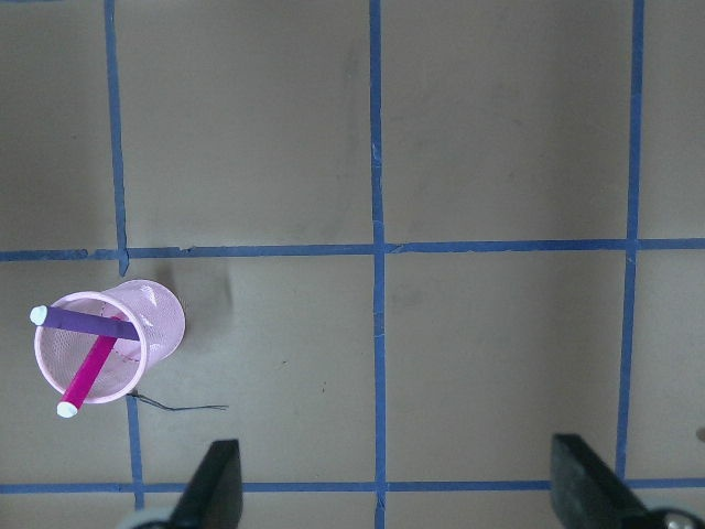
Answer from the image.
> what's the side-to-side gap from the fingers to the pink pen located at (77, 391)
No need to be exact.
From here, 224 mm to the left.
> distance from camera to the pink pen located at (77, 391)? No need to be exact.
The camera is 390 mm from the pink pen located at (77, 391).
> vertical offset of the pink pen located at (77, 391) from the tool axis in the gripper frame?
In the end effector's frame, the vertical correction needed to align with the pink pen located at (77, 391) is 64 mm down.
